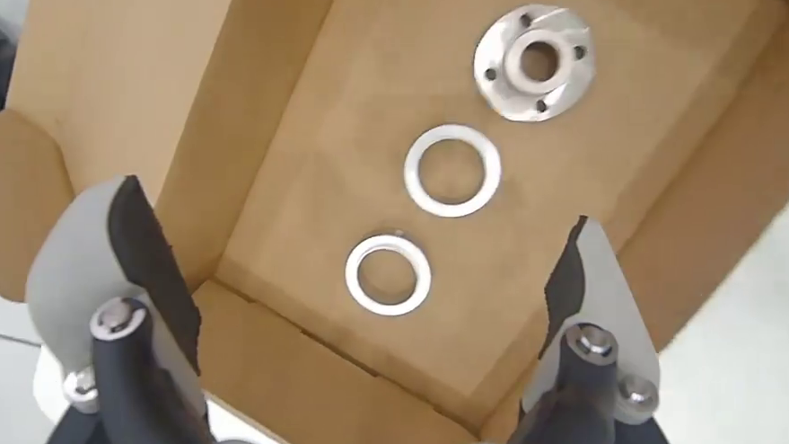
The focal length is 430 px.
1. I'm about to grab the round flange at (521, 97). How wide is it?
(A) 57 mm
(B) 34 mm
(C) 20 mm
A
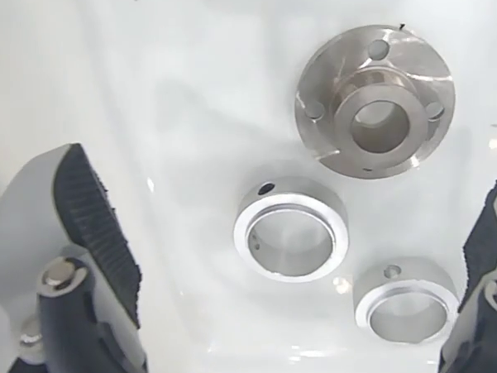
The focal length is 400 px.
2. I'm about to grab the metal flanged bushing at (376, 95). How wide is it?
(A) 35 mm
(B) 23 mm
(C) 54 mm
C
